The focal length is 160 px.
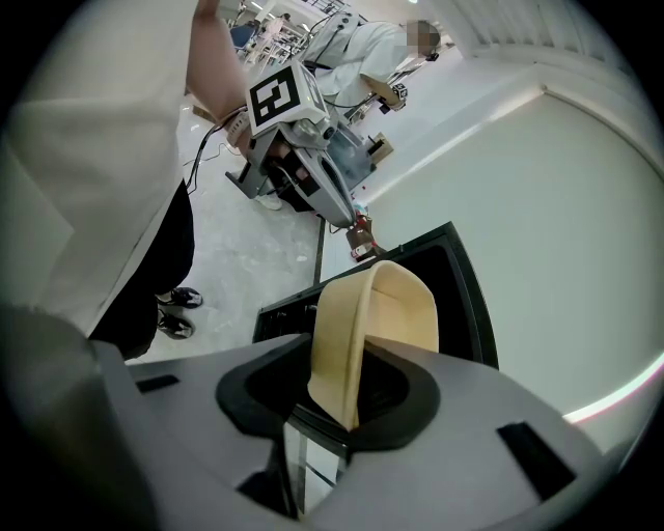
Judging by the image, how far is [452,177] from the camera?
83.6cm

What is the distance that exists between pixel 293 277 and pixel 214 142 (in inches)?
60.27

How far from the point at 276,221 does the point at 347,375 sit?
1356 millimetres

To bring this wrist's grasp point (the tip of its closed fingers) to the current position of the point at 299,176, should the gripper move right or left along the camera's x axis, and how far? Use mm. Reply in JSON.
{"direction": "left", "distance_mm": 27}

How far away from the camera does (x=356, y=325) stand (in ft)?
0.288

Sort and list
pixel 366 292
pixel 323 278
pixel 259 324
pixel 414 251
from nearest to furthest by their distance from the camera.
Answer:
pixel 366 292, pixel 414 251, pixel 259 324, pixel 323 278

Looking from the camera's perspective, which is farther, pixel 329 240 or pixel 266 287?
pixel 329 240

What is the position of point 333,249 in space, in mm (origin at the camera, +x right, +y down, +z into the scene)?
(22, -96, 1264)

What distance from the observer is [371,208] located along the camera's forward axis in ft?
4.580

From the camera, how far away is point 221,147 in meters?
1.126

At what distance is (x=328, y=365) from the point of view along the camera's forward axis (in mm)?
94

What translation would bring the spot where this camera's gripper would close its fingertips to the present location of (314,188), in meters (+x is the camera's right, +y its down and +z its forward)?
(-0.010, -0.129, 0.048)

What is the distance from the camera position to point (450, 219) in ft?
2.576

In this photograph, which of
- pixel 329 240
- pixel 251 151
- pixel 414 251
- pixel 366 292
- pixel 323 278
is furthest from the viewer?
pixel 329 240

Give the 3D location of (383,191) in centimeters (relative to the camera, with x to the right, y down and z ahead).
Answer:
(48.6, -64.8, 133.9)

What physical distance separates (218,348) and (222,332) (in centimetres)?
9.5

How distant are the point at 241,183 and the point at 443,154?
4.823ft

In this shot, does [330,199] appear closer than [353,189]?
Yes

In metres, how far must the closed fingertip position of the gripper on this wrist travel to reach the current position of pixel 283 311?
0.693

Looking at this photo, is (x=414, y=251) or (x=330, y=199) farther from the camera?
(x=414, y=251)

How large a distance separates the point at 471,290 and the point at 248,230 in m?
1.241

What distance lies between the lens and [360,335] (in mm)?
85

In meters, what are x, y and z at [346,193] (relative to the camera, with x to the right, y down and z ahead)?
(0.019, -0.086, 0.188)

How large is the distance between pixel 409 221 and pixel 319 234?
2.867ft

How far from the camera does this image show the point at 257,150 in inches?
5.72

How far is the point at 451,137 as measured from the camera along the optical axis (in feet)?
2.772

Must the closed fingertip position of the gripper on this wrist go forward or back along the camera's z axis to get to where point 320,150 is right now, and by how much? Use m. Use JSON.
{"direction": "forward", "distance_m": 0.068}
